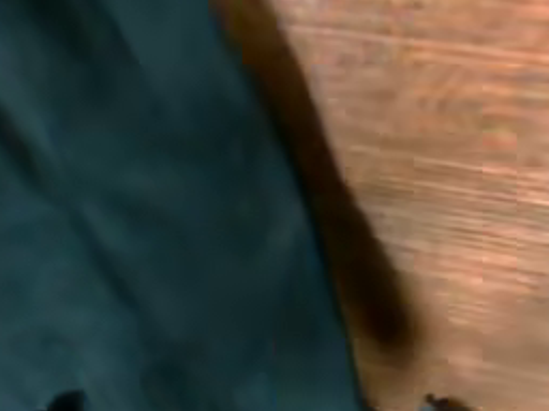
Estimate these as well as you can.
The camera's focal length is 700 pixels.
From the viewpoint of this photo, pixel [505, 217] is 84mm away.
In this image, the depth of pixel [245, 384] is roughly 106mm.
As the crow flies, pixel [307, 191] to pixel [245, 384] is 34mm.
